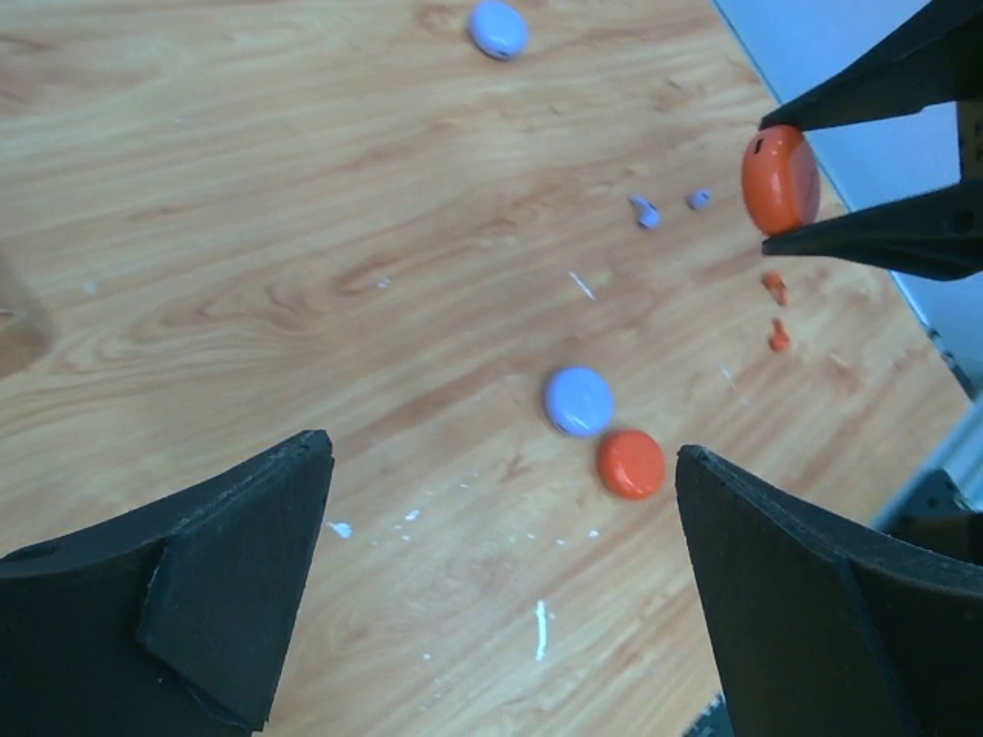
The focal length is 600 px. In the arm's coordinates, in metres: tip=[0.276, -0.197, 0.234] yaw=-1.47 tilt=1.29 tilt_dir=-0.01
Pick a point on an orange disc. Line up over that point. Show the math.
Orange disc: pixel (630, 456)
Where the gripper would land: (352, 544)
Offset right in the picture: about 0.176 m
Offset up in the picture: about 0.070 m
Picture right, in the arm's axes = (cos(yaw), sin(yaw)) = (cos(-1.47), sin(-1.47)) = (0.101, -0.995)
Picture up, in the arm's axes = (-sin(yaw), cos(yaw)) = (0.995, 0.101)
Move = offset right * picture right + offset up * picture up = 0.176 * (0.101, -0.995) + 0.070 * (0.995, 0.101) = (0.087, -0.168) m
New position = tip + move = (0.276, -0.197) + (0.087, -0.168) = (0.363, -0.365) m
Length of the move = sqrt(0.087^2 + (-0.168)^2) = 0.189 m
Lined up to begin with (within 0.02 m)? 0.189 >= 0.02, so no
